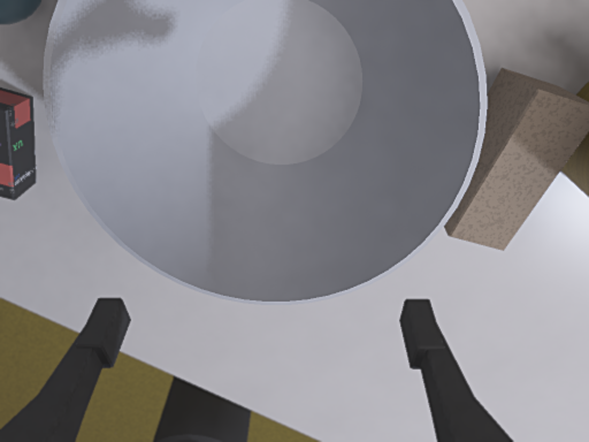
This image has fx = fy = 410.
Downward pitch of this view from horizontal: 57 deg
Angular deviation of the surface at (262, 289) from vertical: 12 deg
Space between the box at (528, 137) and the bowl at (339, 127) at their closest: 3.9 cm
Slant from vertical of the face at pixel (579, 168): 2 deg
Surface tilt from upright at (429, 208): 13 deg
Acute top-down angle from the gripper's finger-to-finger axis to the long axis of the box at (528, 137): 74 deg
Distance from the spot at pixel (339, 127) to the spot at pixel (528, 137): 8.9 cm
